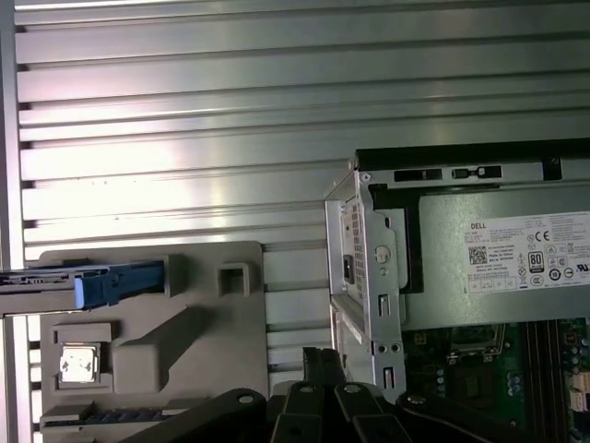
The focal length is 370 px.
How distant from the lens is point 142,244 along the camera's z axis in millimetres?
362

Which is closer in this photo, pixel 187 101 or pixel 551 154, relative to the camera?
pixel 551 154

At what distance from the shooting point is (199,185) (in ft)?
1.199

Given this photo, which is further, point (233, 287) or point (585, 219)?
point (233, 287)

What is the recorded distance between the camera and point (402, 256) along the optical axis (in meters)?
0.195

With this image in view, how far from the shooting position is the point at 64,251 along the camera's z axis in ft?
1.170

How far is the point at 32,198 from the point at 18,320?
121mm

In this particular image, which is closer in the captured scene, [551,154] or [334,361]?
[334,361]

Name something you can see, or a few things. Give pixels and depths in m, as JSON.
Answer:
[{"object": "ribbed table", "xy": [184, 112], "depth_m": 0.368}]

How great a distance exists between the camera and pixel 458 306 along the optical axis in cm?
20.8

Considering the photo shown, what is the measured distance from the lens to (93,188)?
14.29 inches

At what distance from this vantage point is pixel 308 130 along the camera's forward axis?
0.370 meters

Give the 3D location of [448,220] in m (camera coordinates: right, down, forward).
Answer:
(0.088, -0.004, 0.209)

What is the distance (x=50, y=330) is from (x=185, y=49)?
30.9cm

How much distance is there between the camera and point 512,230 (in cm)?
21.0

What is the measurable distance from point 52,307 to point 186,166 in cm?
19.5

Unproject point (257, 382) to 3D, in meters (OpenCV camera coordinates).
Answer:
(-0.036, 0.152, 0.354)

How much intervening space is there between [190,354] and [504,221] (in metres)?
0.295
